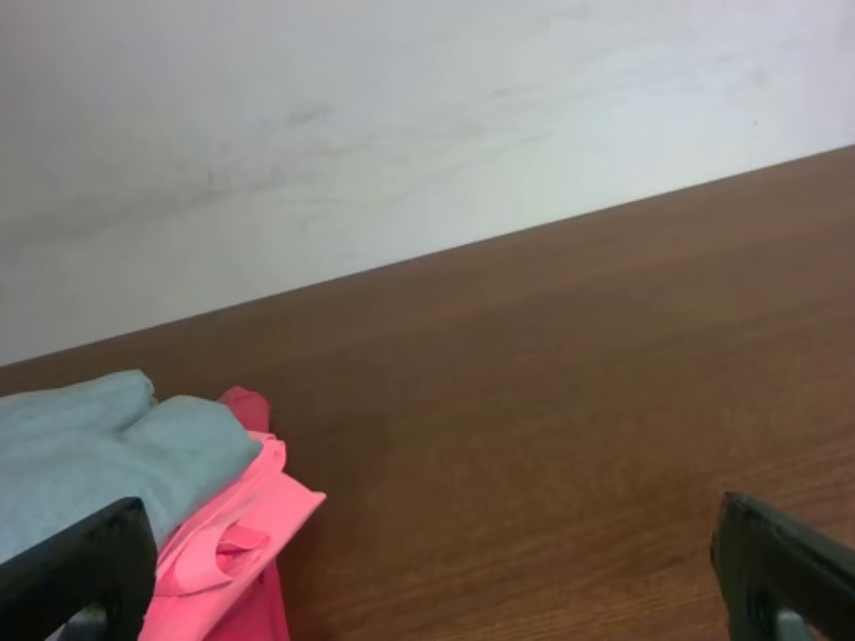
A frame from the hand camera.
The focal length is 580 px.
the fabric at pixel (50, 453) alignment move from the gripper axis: Left: 16.6 centimeters; down: 8.7 centimeters
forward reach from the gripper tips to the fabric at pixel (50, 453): 12.6 centimeters
